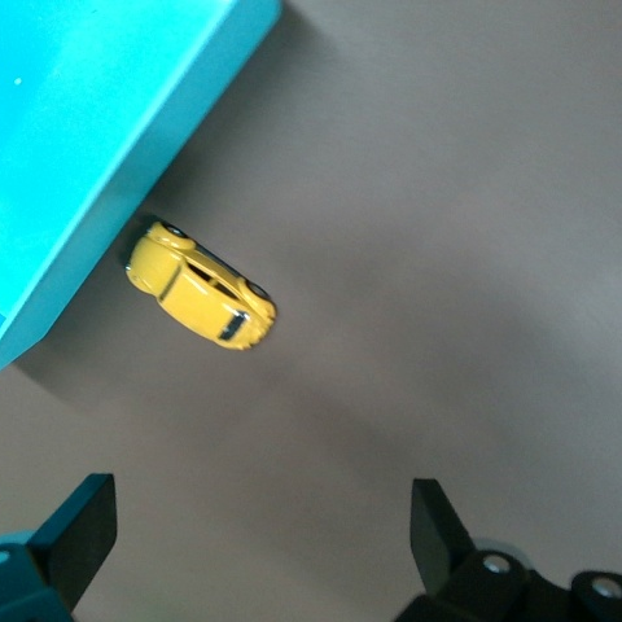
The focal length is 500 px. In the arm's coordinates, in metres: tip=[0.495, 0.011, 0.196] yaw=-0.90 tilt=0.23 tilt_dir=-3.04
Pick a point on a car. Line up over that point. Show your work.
Car: at (200, 288)
Going straight down, the gripper lands at: (315, 325)
Gap right in the image ≈ -0.072 m
Gap up in the image ≈ 0.034 m
Image right, in the arm's axes = (cos(yaw), sin(yaw)) = (cos(-0.90), sin(-0.90)) = (0.622, -0.783)
Image up, in the arm's axes = (-sin(yaw), cos(yaw)) = (0.783, 0.622)
Move = gap right × image right + gap up × image up = -0.072 × (0.622, -0.783) + 0.034 × (0.783, 0.622) = (-0.018, 0.078) m
New position = tip + move = (0.495, 0.011) + (-0.018, 0.078) = (0.477, 0.089) m
Length of the move = √((-0.018)² + 0.078²) = 0.080 m
Lined up already (within 0.02 m)? 0.080 ≥ 0.02, so no
